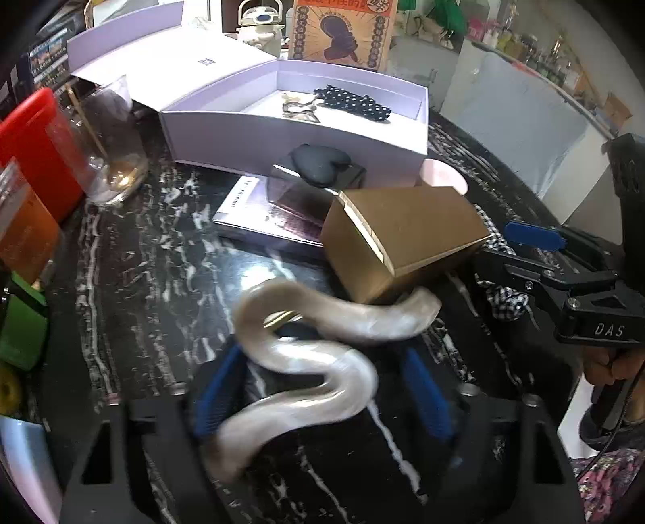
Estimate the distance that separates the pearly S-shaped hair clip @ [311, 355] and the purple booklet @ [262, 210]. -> 0.097 m.
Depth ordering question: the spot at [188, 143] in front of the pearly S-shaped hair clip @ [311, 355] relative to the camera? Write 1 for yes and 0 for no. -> 0
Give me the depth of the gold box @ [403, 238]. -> 0.098 m.
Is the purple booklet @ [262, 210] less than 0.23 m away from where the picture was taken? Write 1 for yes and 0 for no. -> 1
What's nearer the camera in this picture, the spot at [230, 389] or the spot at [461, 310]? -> The spot at [230, 389].
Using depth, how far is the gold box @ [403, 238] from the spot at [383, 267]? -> 0.017 m.
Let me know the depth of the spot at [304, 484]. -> 0.086 m.
